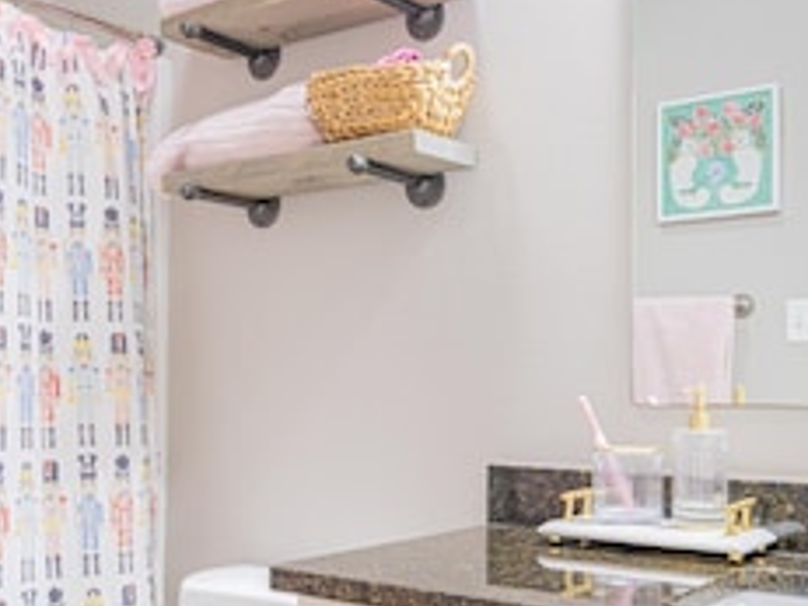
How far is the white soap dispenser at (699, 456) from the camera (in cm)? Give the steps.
Endpoints: (702, 387), (702, 526)
True size ≈ 20.4 cm
Apparent size = 526 - 387 = 139 px
Focal length ≈ 1050 px
Depth = focal length × true size / apparent size = 1050 × 20.4 / 139 = 154.1 cm
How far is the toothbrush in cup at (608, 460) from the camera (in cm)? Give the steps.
Endpoints: (583, 395), (601, 508)
True size ≈ 17.3 cm
Apparent size = √((601 - 583)² + (508 - 395)²) = 114 px
Depth = focal length × true size / apparent size = 1050 × 17.3 / 114 = 159.3 cm
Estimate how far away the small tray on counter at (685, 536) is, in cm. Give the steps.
Endpoints: (544, 541), (800, 527)
True size ≈ 36.3 cm
Apparent size = √((800 - 544)² + (541 - 527)²) = 256 px
Depth = focal length × true size / apparent size = 1050 × 36.3 / 256 = 148.9 cm
